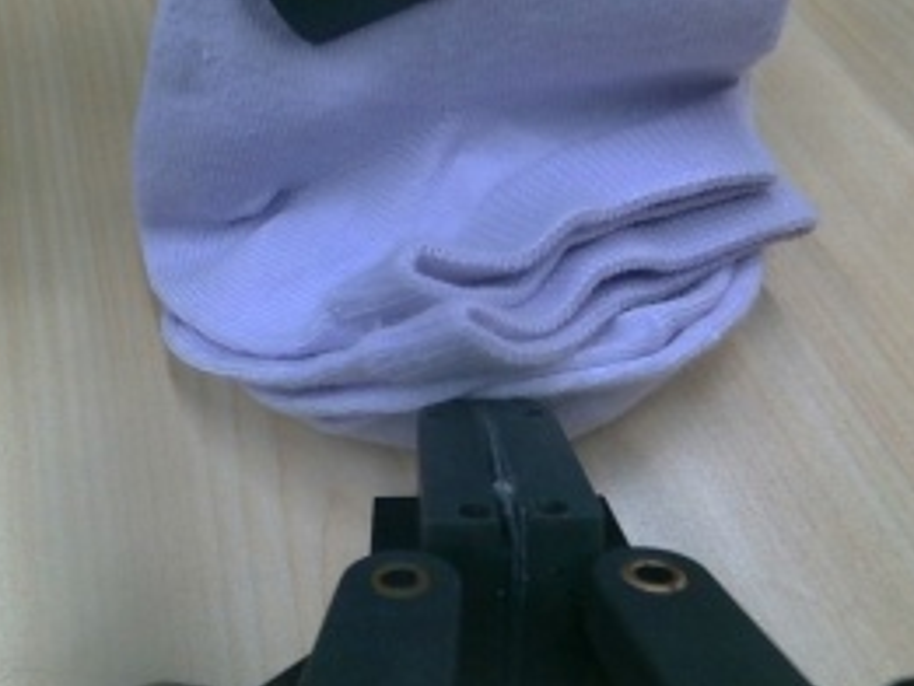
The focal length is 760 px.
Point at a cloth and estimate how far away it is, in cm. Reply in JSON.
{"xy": [467, 201], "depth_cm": 11.4}
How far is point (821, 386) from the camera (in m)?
0.117
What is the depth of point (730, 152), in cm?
11.1
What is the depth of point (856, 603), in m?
0.102
